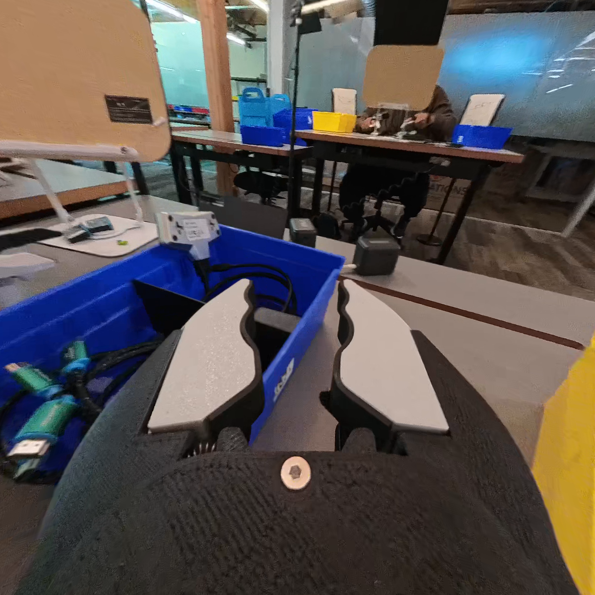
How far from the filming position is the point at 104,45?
413 millimetres

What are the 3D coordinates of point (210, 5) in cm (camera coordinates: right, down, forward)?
(-72.5, -241.2, 208.1)

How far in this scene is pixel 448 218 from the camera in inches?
127.14

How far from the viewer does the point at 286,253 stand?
1.129 ft

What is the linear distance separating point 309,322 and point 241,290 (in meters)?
0.14

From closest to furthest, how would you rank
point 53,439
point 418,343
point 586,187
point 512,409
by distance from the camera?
1. point 418,343
2. point 53,439
3. point 512,409
4. point 586,187

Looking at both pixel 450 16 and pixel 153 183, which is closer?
pixel 450 16

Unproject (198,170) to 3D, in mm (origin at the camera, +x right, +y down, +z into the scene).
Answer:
(-920, -1180, 2328)

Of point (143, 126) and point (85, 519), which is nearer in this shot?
point (85, 519)

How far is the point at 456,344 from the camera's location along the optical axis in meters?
0.35

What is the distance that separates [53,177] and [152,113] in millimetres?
497

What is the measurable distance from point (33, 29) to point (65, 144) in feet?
0.50

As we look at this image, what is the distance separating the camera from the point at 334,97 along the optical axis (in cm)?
213.0

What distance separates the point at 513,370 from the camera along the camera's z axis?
1.049 feet

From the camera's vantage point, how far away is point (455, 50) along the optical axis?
2.58 m

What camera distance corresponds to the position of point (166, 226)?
0.937 ft

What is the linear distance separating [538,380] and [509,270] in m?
2.41
